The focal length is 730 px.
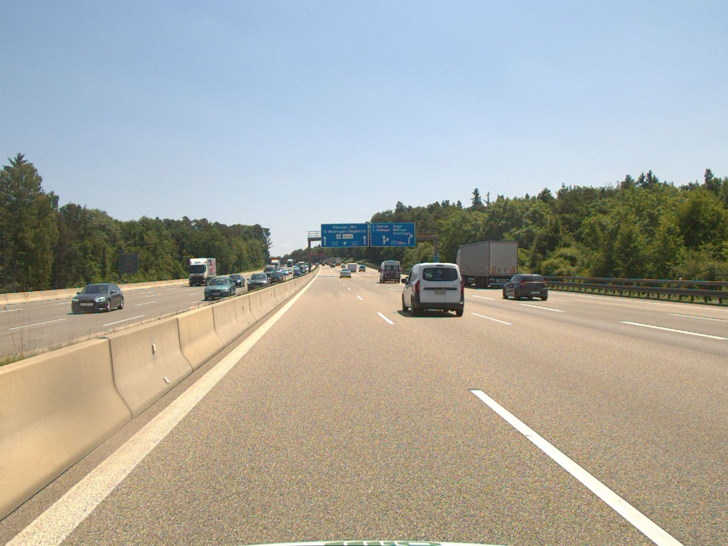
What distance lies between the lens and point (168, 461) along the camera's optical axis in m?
5.96

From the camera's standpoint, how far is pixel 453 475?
5.67 metres

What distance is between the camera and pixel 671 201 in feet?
198

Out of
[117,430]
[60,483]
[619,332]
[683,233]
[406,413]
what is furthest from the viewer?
[683,233]

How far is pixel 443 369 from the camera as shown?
11.7 metres

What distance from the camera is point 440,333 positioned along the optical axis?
18.5m

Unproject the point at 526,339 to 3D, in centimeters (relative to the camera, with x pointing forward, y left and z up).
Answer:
(1689, -371, -145)

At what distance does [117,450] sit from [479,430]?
3396mm

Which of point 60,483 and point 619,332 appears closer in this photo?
point 60,483

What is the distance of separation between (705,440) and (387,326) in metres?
13.7

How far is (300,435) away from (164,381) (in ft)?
9.45

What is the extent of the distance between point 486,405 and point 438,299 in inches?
617

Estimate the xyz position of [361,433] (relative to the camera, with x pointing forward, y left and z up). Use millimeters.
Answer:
(7030, 24, -1466)

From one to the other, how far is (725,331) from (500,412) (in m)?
13.7

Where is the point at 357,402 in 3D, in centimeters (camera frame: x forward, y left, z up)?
(868, 7, -146)

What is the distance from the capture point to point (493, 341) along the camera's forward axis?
16.2m

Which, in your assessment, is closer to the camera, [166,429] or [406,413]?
[166,429]

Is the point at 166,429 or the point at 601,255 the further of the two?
the point at 601,255

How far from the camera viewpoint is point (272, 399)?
881cm

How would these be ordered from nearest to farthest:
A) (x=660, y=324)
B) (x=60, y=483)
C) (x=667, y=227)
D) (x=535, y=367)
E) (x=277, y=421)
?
(x=60, y=483) < (x=277, y=421) < (x=535, y=367) < (x=660, y=324) < (x=667, y=227)

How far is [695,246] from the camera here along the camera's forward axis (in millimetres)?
56621

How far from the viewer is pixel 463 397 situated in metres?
9.08

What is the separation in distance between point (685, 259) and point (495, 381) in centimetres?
4579
